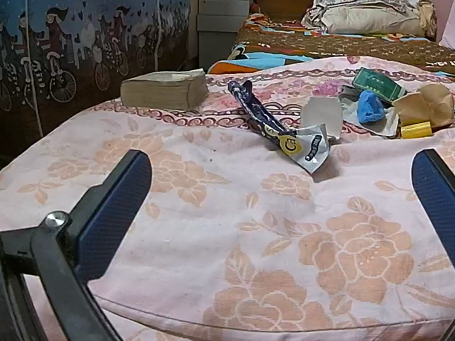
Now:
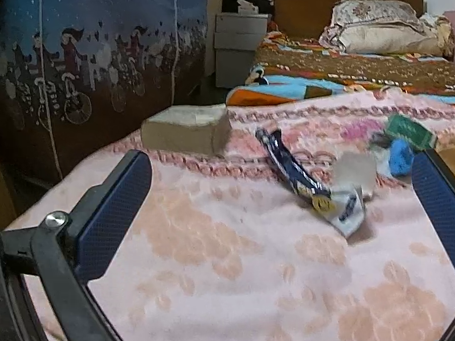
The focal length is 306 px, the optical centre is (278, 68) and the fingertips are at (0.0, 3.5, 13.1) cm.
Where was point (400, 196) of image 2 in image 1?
[367, 141]
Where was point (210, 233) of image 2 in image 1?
[179, 169]
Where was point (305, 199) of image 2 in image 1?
[272, 140]
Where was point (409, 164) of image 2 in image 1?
[376, 113]
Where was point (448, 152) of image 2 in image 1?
[413, 97]
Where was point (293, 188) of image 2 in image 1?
[261, 131]
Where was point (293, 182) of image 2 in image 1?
[262, 125]
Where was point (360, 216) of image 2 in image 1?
[325, 154]
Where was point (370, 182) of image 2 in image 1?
[337, 127]
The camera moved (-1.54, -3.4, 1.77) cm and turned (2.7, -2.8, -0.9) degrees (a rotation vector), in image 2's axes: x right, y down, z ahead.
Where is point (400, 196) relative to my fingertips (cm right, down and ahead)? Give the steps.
In image 1: (367, 141)
Lens distortion: too large to triangulate
Depth ≈ 24.0 cm
Right of the camera ≈ 10.9 cm
Down from the camera ≈ 11.5 cm
Offset = (right, down, depth) − fingertips = (10.9, 11.5, 24.0) − (0.0, 3.5, 13.1) = (10.9, 8.0, 10.9) cm
Is that point where the fingertips would close? no
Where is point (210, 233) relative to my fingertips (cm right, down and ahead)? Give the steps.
In image 1: (179, 169)
Lens distortion: too large to triangulate
Depth ≈ 18.9 cm
Right of the camera ≈ -4.8 cm
Down from the camera ≈ 11.7 cm
Offset = (right, down, depth) − fingertips = (-4.8, 11.7, 18.9) − (0.0, 3.5, 13.1) = (-4.8, 8.2, 5.8) cm
Is that point where the fingertips would close? no
